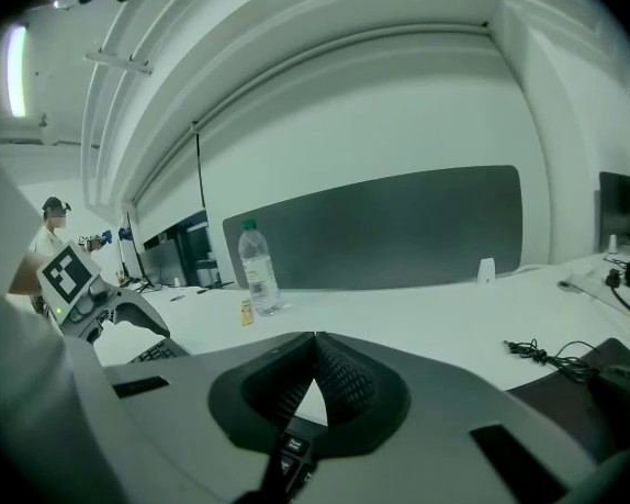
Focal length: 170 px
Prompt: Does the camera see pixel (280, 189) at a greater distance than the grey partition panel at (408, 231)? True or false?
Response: true

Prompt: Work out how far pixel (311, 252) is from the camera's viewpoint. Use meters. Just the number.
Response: 0.410

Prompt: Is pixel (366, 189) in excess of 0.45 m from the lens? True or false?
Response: false

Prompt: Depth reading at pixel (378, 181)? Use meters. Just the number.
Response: 0.317

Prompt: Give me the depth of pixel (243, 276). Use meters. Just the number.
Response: 0.511

